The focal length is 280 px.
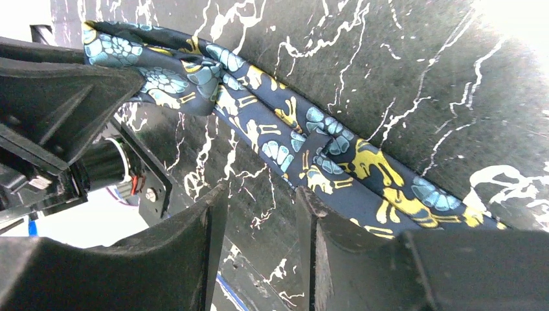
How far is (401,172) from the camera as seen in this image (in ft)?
0.539

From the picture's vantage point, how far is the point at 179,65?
0.633 ft

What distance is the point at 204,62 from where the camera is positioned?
8.04 inches

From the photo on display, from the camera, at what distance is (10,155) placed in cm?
15.9

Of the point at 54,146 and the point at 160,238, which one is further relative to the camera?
the point at 54,146

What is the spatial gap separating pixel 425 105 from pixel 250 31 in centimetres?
13.3

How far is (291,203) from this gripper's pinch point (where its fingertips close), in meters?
0.087

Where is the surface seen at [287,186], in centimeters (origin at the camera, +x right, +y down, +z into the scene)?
(1.0, 2.3, 22.9)

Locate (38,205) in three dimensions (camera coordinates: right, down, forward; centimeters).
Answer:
(-24.5, 4.9, 28.8)

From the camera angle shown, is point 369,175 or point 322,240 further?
point 369,175

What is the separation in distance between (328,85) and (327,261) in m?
0.136

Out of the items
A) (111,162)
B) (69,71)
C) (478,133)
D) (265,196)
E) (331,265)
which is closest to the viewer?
(331,265)

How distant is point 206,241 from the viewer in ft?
0.340

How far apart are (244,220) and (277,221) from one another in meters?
0.043

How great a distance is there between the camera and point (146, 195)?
384mm

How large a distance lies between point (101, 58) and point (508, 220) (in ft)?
0.834

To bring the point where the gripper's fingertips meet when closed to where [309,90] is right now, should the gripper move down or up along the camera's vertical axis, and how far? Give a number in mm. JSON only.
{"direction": "up", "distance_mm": 64}

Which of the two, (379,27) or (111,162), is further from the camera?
(111,162)

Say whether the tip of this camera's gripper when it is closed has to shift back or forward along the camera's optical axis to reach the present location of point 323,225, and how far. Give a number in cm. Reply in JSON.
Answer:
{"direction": "back", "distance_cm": 6.0}

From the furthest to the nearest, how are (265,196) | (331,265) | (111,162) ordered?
(111,162) > (265,196) > (331,265)

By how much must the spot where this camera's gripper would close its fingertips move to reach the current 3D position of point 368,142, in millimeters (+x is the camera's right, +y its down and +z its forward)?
(66, -27, 25)

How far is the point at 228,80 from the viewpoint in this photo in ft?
0.715

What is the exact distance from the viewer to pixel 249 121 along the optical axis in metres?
0.214

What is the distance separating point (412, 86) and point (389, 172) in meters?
0.051

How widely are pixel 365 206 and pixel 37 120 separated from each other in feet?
0.662

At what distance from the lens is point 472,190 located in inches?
5.88

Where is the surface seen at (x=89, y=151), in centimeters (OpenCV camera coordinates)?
(-23.3, -0.9, 35.0)
